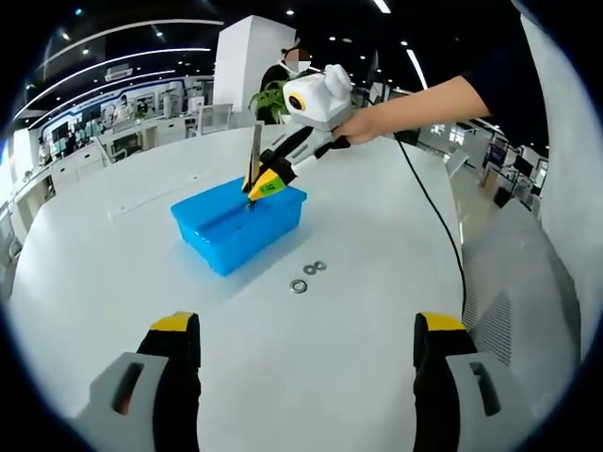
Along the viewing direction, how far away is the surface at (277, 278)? 22.4 cm
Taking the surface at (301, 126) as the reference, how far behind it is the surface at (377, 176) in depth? 31.5 cm
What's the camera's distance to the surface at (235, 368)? 13.2 cm
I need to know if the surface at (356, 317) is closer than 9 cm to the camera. no
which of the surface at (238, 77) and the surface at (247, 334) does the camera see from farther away the surface at (238, 77)
